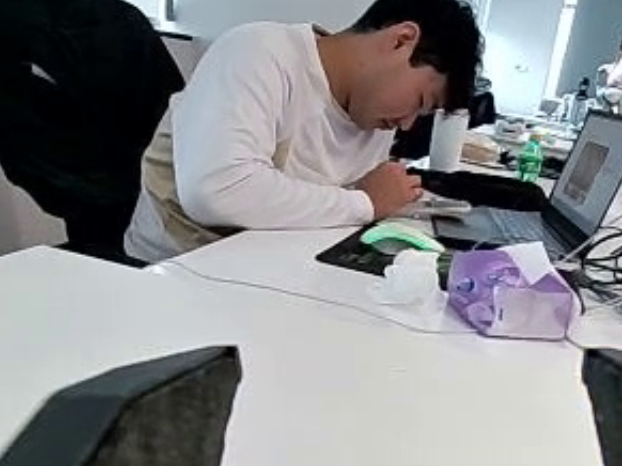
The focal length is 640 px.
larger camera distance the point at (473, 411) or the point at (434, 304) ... the point at (434, 304)
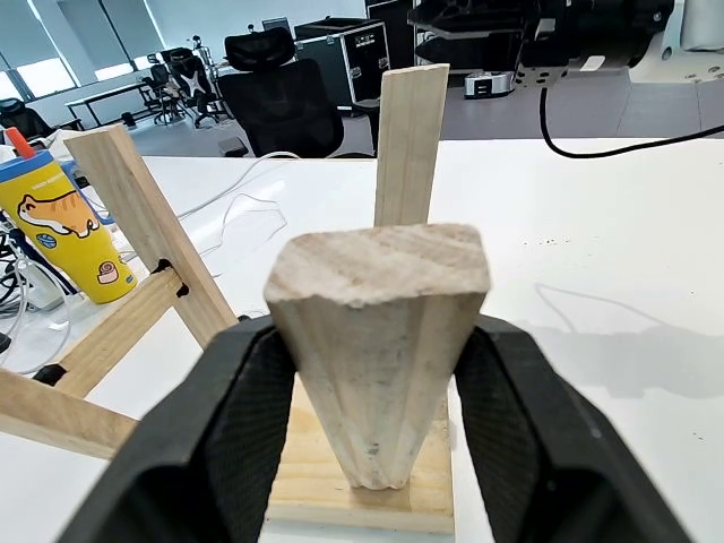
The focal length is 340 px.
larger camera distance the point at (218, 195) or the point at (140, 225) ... the point at (218, 195)
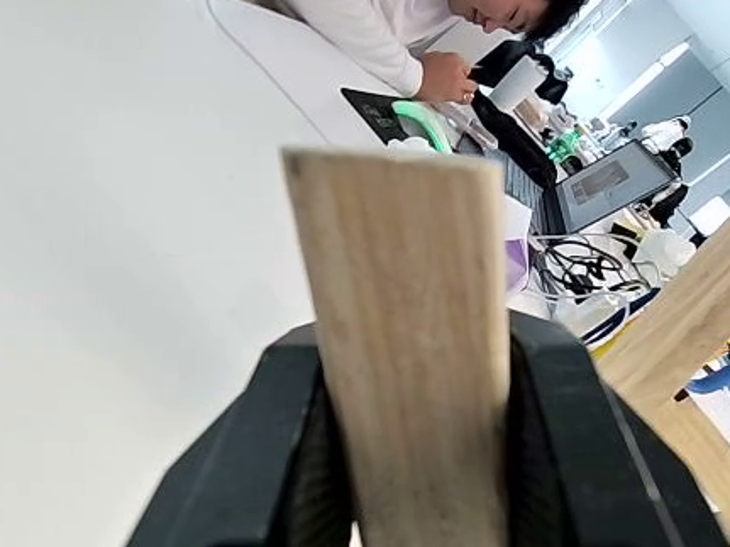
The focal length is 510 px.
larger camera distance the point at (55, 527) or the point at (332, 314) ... the point at (55, 527)
